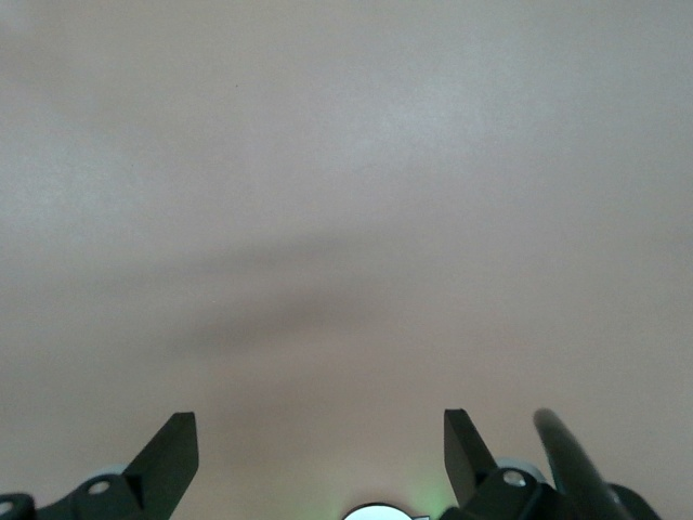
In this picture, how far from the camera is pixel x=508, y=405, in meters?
0.674 meters.
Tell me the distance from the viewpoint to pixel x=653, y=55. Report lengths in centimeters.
56.5 centimeters.
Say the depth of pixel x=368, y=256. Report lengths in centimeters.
62.7 centimeters.
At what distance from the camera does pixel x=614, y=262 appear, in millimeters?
623 millimeters.
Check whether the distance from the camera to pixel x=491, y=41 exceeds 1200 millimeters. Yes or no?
No.
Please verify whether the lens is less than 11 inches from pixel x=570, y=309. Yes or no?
No.
